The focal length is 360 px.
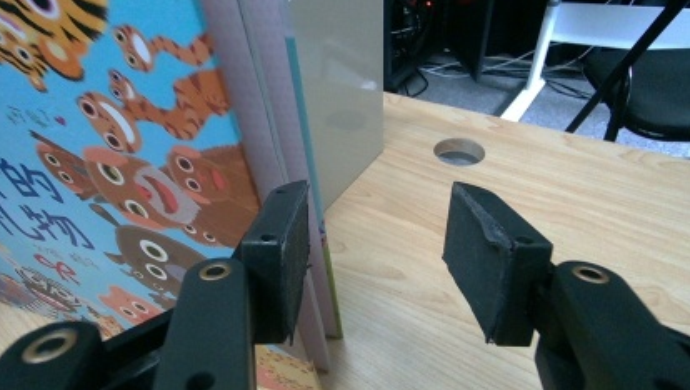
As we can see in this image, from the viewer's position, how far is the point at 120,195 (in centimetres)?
12.2

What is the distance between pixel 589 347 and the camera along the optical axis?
0.174 ft

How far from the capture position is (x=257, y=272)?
70mm

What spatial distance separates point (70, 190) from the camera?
13.0 cm

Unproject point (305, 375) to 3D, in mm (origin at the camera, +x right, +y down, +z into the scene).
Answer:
(-19, 86, 170)

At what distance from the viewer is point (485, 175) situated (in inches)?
13.01

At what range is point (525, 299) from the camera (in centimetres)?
7.5

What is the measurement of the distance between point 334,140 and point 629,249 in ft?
0.745

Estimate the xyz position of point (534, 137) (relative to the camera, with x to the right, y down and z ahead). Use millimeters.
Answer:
(194, -59, 372)

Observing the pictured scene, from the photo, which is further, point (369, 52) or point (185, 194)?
point (369, 52)

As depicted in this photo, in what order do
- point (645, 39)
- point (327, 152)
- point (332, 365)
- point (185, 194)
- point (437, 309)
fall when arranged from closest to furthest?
point (185, 194) < point (332, 365) < point (437, 309) < point (327, 152) < point (645, 39)

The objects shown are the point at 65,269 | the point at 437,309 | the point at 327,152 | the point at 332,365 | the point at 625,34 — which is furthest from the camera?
the point at 625,34

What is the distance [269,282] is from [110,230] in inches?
4.03

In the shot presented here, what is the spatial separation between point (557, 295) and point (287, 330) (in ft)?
0.173

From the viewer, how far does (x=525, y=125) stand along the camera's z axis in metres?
0.390

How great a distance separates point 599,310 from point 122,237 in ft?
0.497

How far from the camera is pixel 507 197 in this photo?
0.306 m

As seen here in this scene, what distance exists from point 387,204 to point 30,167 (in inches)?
9.39

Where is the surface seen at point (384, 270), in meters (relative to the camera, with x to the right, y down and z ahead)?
(0.028, 0.055, 0.261)

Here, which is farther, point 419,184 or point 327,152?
point 419,184

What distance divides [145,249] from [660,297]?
0.961 feet

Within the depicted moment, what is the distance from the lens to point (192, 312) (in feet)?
0.185
